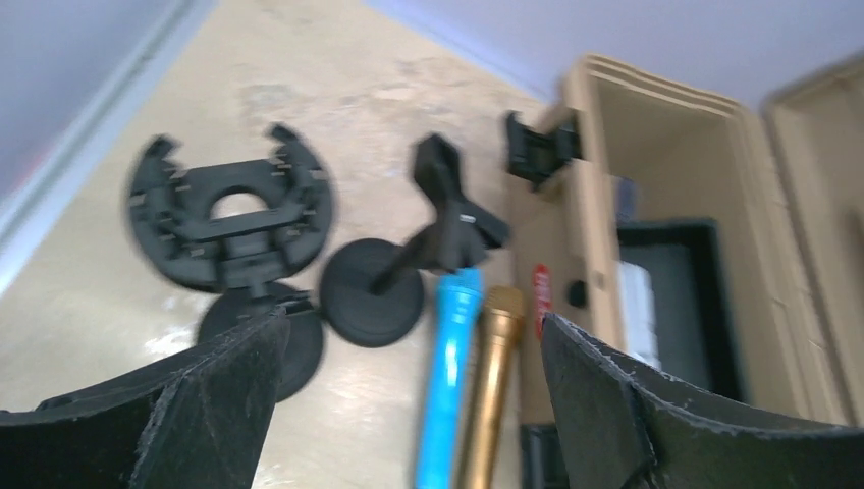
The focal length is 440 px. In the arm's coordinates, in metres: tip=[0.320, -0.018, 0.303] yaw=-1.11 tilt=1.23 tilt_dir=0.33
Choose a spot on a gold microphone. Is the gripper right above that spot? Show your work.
Gold microphone: at (499, 328)
Spot straight below the gripper: (317, 379)
Gap right in the image: about 0.171 m
Gap up in the image: about 0.052 m
Image right, in the arm's axes = (cos(yaw), sin(yaw)) = (cos(-1.11), sin(-1.11)) = (0.445, -0.896)
Image up, in the arm's axes = (-sin(yaw), cos(yaw)) = (0.896, 0.445)
Move = gap right * image right + gap up * image up = 0.171 * (0.445, -0.896) + 0.052 * (0.896, 0.445) = (0.123, -0.130) m
Target = tip + move = (0.320, -0.018) + (0.123, -0.130) = (0.443, -0.148) m
Length of the move = sqrt(0.123^2 + (-0.130)^2) = 0.179 m
Lined up (within 0.02 m)? 0.179 >= 0.02, so no
